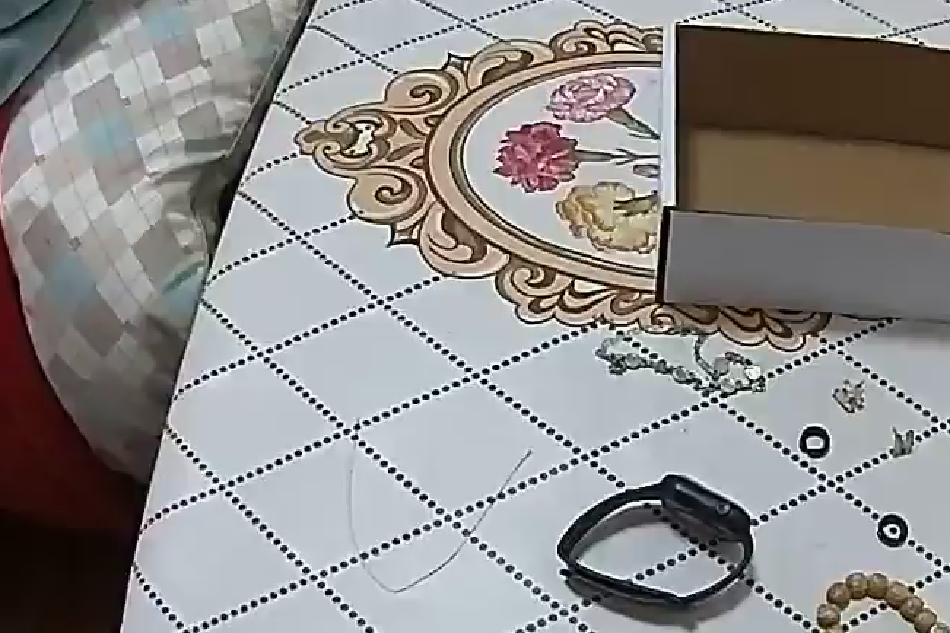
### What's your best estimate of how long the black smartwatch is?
About 76 mm.

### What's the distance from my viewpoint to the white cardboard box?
About 442 mm.

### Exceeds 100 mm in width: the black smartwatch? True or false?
False.

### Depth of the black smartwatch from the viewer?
About 341 mm.

